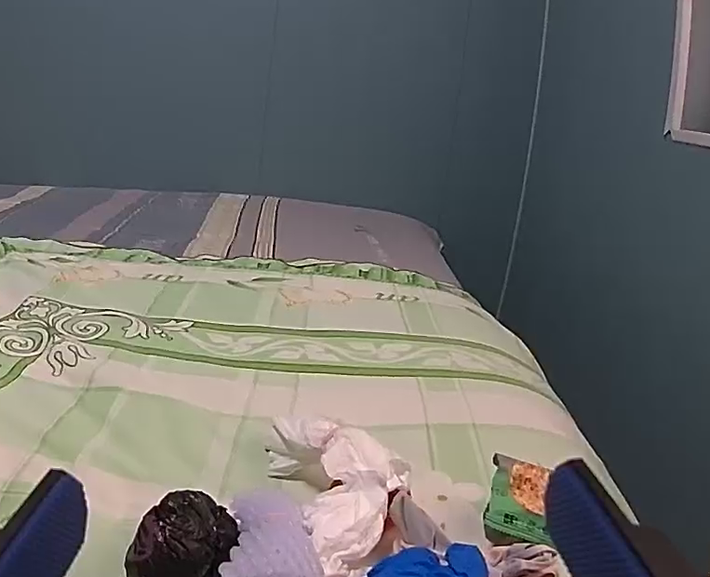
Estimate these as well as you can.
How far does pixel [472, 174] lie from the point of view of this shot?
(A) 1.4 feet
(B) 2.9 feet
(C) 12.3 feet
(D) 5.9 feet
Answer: D
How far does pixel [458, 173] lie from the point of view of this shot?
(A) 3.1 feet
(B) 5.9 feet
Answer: B
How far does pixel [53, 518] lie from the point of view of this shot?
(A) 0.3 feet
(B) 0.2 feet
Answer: A
